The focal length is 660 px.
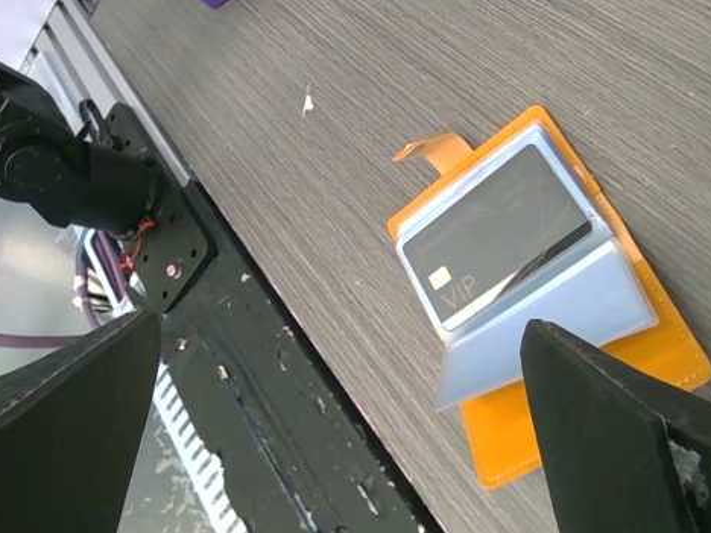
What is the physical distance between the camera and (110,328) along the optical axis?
0.427 ft

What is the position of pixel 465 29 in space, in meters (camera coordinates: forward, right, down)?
(0.363, 0.061, -0.131)

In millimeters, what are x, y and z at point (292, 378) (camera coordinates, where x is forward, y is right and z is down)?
(399, -38, 68)

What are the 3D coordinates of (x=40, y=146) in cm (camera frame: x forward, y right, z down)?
(40.8, -19.9, -7.6)

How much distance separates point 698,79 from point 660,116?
0.82 inches

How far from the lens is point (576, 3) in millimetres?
324

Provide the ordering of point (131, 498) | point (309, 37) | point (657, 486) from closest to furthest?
point (657, 486), point (309, 37), point (131, 498)

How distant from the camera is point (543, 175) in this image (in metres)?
0.30

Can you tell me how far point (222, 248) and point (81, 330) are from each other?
17.7 cm

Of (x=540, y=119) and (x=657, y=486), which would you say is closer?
(x=657, y=486)

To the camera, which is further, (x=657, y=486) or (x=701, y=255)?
(x=701, y=255)

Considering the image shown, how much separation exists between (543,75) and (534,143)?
0.142ft

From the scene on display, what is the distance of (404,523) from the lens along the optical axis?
13.28 inches

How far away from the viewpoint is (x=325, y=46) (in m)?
0.43

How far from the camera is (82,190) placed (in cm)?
44.4

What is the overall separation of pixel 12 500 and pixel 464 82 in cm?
31.8

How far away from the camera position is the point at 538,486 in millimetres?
299

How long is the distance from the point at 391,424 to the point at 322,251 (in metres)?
0.11

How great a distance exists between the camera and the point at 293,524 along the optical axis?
376mm

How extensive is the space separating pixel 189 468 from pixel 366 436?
0.477 feet

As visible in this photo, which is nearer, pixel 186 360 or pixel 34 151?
pixel 34 151

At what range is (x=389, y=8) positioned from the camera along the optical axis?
0.40 meters

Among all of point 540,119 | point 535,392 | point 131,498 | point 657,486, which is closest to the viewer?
point 657,486
